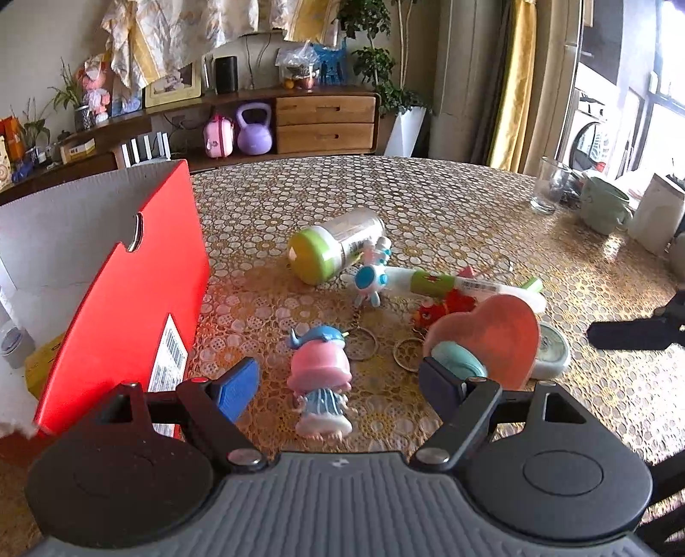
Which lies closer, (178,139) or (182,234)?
(182,234)

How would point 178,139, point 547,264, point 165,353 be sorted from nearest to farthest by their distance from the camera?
point 165,353, point 547,264, point 178,139

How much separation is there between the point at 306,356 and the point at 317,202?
0.833 feet

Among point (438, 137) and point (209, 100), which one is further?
point (438, 137)

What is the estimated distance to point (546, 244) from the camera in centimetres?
34.6

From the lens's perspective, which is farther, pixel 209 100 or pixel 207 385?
pixel 209 100

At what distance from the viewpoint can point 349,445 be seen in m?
0.165

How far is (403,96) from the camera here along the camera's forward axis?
144.0 cm

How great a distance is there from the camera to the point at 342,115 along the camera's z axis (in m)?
1.433

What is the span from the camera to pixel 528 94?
1224 mm

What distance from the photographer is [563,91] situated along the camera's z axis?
1133mm

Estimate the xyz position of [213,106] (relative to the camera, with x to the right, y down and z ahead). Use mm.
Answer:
(-651, -928, 1389)

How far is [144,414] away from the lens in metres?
0.072

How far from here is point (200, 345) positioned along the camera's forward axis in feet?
0.706

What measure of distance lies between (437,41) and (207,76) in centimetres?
129.9

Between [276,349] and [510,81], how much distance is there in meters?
1.685

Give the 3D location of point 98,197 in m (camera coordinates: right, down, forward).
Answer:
(-0.206, -0.075, 0.210)

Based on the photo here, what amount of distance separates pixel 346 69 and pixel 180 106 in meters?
0.935

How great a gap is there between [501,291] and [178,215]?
0.226 metres

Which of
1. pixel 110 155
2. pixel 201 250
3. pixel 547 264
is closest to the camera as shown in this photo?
pixel 201 250

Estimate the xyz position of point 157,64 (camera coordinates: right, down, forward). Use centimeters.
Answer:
(-94.5, -115.2, 116.8)

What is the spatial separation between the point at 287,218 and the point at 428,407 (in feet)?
0.839

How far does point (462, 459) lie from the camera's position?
0.056 metres
